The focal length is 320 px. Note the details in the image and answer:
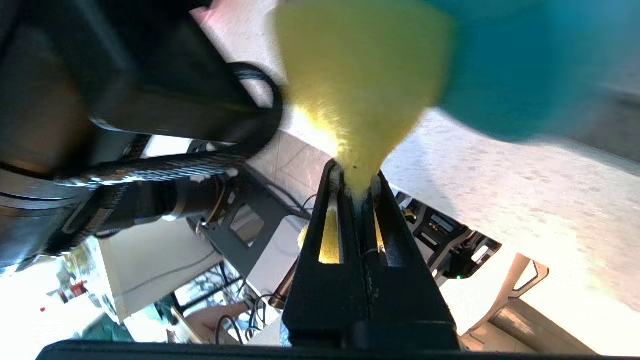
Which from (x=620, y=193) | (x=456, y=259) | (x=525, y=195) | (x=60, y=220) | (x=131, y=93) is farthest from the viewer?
(x=456, y=259)

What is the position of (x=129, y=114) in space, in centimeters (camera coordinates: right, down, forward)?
(-4.9, -1.7, 8.1)

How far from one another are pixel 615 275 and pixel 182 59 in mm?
323

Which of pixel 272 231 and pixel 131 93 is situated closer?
pixel 131 93

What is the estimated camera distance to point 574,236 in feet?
0.822

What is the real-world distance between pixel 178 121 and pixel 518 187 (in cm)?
26.7

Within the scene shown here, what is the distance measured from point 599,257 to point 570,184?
0.062m

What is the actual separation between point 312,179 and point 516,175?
1.358m

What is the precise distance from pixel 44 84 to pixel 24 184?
0.133ft

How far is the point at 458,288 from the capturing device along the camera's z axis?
3.419 feet

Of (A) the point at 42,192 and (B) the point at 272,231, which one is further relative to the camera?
(B) the point at 272,231

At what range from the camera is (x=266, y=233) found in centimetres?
49.8

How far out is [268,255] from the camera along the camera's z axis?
49.5 centimetres

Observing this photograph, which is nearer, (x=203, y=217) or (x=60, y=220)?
(x=60, y=220)

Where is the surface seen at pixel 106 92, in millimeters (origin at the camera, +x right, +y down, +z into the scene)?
(-52, -22, 77)

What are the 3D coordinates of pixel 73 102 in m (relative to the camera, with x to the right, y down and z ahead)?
(-0.076, -0.025, 0.098)

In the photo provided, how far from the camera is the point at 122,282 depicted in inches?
55.75

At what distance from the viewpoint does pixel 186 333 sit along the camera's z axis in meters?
1.741

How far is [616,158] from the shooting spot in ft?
0.743

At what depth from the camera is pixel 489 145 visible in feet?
0.872

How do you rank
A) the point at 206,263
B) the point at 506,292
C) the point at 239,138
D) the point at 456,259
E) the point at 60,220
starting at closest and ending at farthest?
the point at 239,138 < the point at 60,220 < the point at 506,292 < the point at 456,259 < the point at 206,263

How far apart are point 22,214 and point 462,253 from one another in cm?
114.3

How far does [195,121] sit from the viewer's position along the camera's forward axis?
0.316ft
